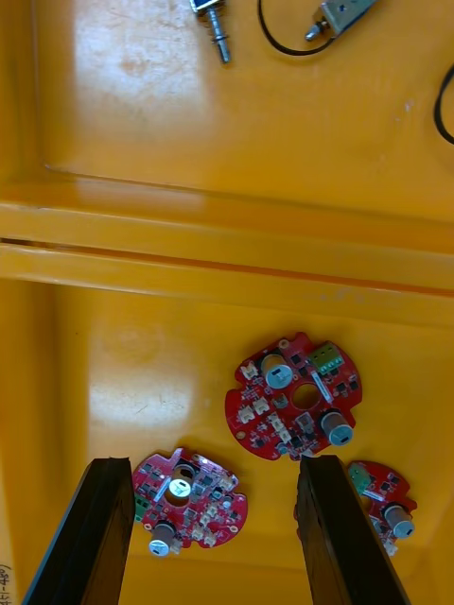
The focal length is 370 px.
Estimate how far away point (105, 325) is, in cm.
23.3
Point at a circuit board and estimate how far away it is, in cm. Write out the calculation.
Pixel: (260, 419)
Opposite edges: (227, 421), (358, 375)
Apparent span = sqrt((358 - 227)**2 + (421 - 375)**2) = 139 px
Real span ~ 9.1 cm
Distance = focal length * real span / apparent span = 370 * 9.1 / 139 = 24.2 cm
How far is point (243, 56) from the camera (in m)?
0.179
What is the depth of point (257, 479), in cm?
27.9
